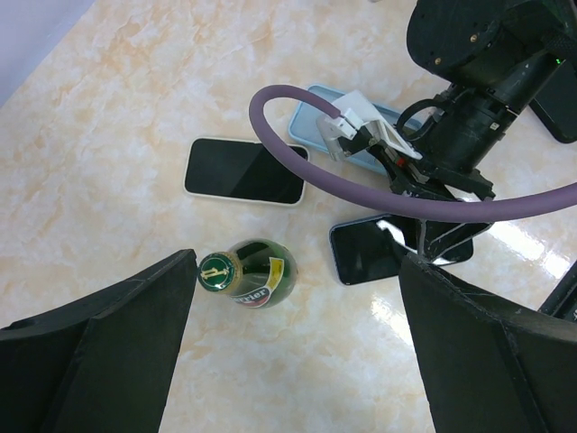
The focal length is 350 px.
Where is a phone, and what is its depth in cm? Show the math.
Position in the image: (227, 169)
Endpoints: (242, 200), (249, 141)
Size in pixels = sqrt((249 - 242)^2 + (200 - 141)^2) = 59 px
Physical size ≈ 7.3 cm
Distance = focal length * physical size / size in pixels = 350 * 7.3 / 59 = 43.3 cm
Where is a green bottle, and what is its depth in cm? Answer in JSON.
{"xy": [255, 272], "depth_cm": 26.9}
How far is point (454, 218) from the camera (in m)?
0.14
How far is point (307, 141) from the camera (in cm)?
42.3
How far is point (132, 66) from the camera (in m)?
0.48
